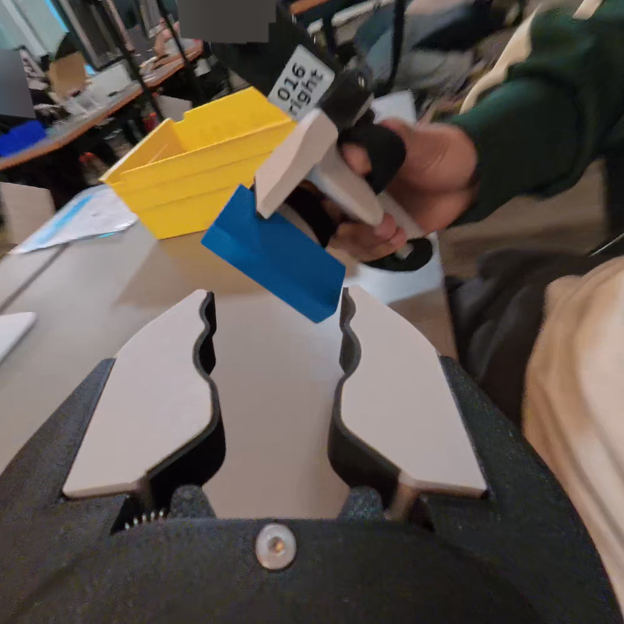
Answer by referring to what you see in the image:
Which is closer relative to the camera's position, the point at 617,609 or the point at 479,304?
the point at 617,609

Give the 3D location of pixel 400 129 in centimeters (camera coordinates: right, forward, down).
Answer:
(4.5, 18.5, -9.7)

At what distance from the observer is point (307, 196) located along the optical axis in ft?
0.704

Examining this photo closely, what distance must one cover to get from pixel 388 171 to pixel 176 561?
0.174 meters

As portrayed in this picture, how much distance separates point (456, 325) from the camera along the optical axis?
312mm

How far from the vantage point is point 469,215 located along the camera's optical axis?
0.859 ft

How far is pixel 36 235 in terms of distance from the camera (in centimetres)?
64.3

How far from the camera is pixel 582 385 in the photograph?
0.190m

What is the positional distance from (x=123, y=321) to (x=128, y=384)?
12.70 inches

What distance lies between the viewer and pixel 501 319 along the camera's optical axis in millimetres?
294

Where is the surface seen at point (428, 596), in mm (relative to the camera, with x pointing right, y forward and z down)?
(15, 46, 38)

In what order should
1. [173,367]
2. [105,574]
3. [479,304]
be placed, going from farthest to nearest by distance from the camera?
1. [479,304]
2. [173,367]
3. [105,574]

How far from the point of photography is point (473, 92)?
323 millimetres

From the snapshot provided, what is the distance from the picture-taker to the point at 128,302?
0.380 meters

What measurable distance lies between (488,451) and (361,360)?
0.110 ft

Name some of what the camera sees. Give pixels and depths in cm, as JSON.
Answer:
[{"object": "white paper", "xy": [83, 218], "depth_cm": 63.6}, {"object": "grey bench", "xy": [62, 349], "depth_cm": 34.9}, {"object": "blue block", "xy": [273, 257], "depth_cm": 13.4}]

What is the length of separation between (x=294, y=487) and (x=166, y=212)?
376 mm

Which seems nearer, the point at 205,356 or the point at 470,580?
the point at 470,580
